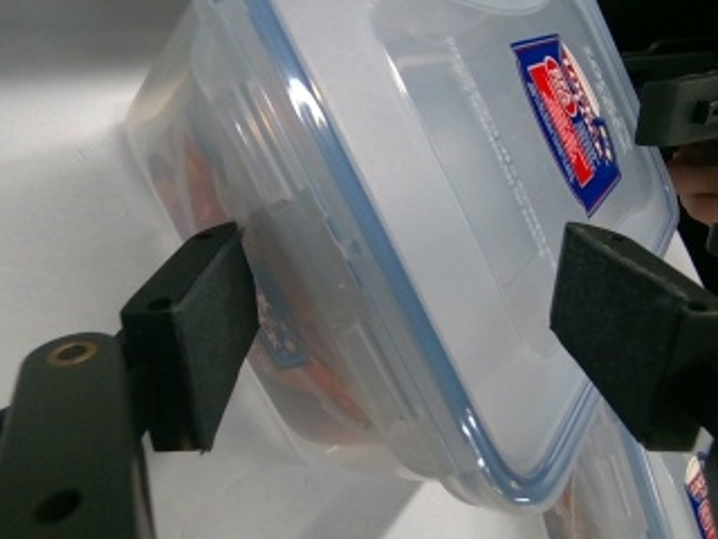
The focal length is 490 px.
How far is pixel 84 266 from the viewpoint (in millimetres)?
113

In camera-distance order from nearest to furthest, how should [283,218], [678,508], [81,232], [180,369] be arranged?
[180,369] < [283,218] < [81,232] < [678,508]

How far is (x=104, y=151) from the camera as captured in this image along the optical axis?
0.124 metres

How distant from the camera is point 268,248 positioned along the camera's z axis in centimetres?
9.0

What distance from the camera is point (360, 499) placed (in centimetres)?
14.2

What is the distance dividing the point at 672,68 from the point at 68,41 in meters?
0.245

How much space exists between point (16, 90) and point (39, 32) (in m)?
0.019

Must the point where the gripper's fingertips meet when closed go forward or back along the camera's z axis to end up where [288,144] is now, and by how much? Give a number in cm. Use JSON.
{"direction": "back", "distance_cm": 2.9}

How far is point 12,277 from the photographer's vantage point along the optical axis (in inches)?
4.10

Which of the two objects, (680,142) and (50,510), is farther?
(680,142)

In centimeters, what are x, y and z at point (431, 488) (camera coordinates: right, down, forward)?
(2.4, 7.2, 16.0)

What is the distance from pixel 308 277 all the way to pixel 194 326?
1.09 inches

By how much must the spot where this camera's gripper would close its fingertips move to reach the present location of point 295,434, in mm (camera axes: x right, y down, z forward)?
(-30, 43, 22)

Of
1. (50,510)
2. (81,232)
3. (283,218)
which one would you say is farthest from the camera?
(81,232)

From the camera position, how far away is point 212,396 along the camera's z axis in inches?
2.90

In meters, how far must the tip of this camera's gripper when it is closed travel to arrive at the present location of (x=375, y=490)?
0.074

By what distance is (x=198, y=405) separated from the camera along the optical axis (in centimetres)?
6.8

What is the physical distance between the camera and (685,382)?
0.070 meters

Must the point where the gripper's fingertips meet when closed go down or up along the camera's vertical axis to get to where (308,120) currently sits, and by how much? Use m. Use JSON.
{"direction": "up", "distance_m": 0.026}

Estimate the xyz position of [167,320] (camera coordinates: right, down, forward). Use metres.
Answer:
(-0.025, 0.007, 0.064)

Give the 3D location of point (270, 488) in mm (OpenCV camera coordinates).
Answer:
(-23, 56, 126)

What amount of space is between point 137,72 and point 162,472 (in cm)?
10.5

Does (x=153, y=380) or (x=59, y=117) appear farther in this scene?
(x=59, y=117)

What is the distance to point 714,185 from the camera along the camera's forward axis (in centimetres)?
22.9

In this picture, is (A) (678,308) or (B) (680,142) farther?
(B) (680,142)

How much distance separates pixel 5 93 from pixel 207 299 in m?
0.084

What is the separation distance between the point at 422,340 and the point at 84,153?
96 millimetres
